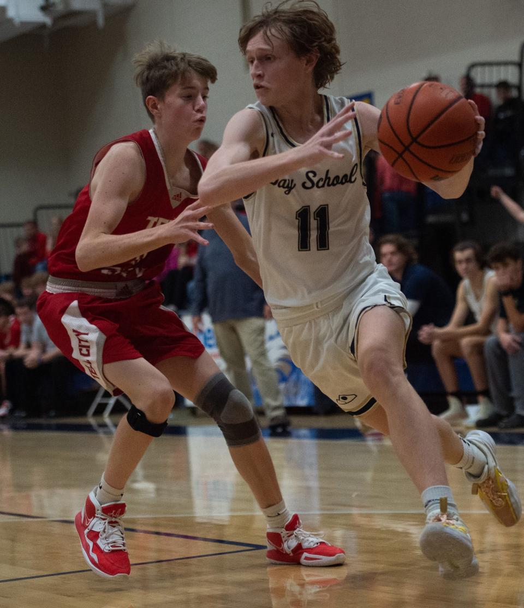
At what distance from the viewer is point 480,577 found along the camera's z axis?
307cm

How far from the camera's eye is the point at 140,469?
21.0 feet

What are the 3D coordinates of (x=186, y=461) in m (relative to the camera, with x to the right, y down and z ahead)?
(-0.53, 1.10, 6.73)

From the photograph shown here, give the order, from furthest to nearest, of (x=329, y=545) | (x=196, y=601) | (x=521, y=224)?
(x=521, y=224) → (x=329, y=545) → (x=196, y=601)

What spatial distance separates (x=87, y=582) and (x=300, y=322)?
45.4 inches

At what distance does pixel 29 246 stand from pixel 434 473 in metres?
12.7

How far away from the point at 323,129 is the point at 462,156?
499 millimetres

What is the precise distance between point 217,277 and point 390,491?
12.3 ft

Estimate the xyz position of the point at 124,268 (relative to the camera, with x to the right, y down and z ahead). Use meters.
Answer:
(-0.50, -0.13, 3.50)

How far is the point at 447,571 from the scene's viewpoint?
2.63m

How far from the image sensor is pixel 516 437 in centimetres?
676

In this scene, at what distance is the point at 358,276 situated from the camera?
3.17m

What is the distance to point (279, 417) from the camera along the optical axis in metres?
8.04

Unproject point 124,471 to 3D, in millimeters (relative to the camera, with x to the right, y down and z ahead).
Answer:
(-491, 596, 3418)

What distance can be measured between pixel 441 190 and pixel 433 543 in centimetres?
122

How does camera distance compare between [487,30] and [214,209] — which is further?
[487,30]

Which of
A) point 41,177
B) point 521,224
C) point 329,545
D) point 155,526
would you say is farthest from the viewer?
point 41,177

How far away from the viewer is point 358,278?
10.4 feet

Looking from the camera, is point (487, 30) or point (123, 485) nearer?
point (123, 485)

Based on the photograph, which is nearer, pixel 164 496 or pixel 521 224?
pixel 164 496

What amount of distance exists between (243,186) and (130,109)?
14.1 metres

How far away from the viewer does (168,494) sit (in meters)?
5.27

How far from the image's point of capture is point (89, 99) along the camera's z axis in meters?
17.6
